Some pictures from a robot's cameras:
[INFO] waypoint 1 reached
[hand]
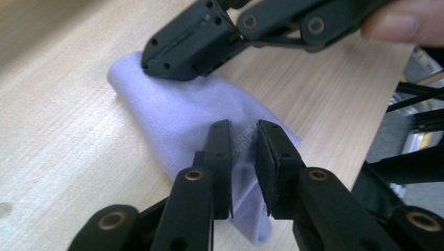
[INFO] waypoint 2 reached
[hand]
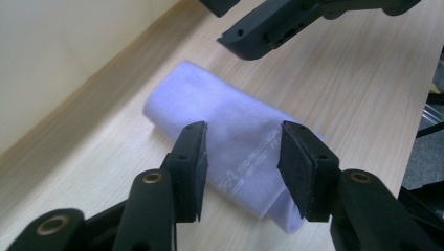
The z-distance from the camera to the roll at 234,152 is 9.8 cm.
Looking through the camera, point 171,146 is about 14.1 cm away.
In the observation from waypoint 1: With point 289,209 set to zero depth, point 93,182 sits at 3.6 cm.
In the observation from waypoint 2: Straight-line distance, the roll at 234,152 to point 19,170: 11.8 cm.
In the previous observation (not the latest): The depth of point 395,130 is 107.6 cm.
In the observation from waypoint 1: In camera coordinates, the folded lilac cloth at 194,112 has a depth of 9.2 cm.
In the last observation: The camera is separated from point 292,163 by 8.0 cm.
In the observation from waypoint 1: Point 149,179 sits 11.5 cm from the camera.
